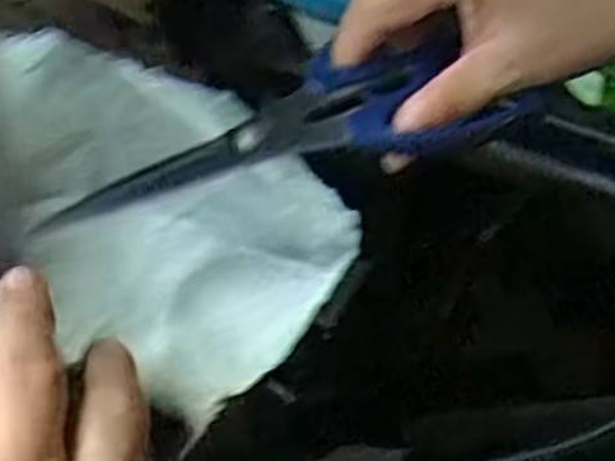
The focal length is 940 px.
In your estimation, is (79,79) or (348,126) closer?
(348,126)

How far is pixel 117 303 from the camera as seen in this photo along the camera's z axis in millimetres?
347

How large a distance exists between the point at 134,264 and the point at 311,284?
2.68 inches

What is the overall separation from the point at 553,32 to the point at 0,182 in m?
0.212

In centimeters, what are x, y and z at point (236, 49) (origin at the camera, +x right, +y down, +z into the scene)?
(-5.9, -15.0, 77.9)

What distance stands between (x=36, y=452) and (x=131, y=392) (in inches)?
1.50

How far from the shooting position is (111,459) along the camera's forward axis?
0.811ft

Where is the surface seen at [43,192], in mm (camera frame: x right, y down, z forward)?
(-102, -15, 369)

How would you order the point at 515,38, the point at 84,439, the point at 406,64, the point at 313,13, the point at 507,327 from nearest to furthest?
the point at 84,439 < the point at 515,38 < the point at 406,64 < the point at 313,13 < the point at 507,327

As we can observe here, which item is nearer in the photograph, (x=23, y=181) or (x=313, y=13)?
(x=23, y=181)

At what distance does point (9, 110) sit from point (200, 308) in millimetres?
108

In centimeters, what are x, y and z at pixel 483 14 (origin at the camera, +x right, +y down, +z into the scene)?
(6.1, -7.5, 32.3)

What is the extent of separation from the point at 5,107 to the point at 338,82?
0.127 m

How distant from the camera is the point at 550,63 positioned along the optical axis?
330mm

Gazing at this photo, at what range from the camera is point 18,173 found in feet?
1.201

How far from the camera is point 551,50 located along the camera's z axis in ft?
1.071

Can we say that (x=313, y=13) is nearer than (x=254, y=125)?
No

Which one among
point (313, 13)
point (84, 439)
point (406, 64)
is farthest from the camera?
point (313, 13)

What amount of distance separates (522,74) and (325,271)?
0.101m

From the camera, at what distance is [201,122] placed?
400 millimetres

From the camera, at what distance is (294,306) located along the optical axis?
336 millimetres

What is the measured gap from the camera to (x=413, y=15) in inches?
12.95

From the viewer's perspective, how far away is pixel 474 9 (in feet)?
1.058
